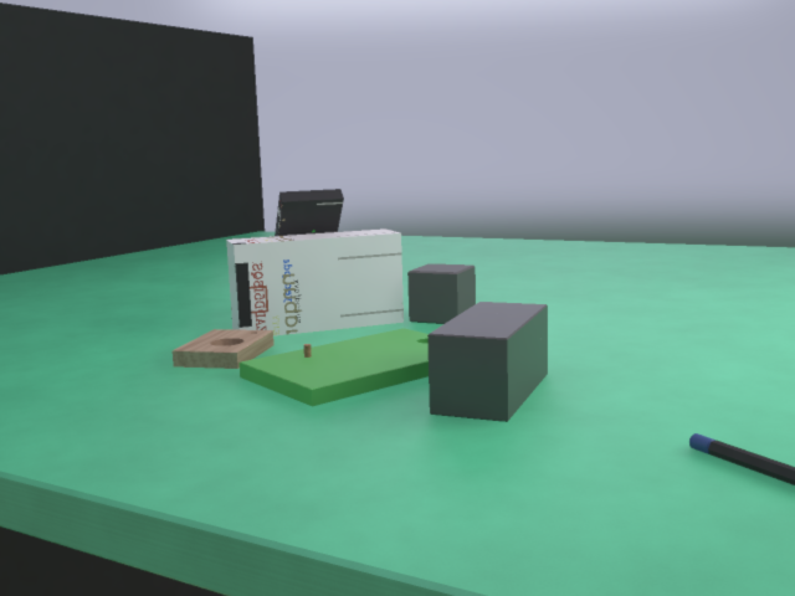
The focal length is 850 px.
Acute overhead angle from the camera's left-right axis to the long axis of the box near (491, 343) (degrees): 68
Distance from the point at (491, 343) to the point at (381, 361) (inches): 4.6
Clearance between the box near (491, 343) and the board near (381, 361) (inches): 0.5
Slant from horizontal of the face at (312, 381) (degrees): 1
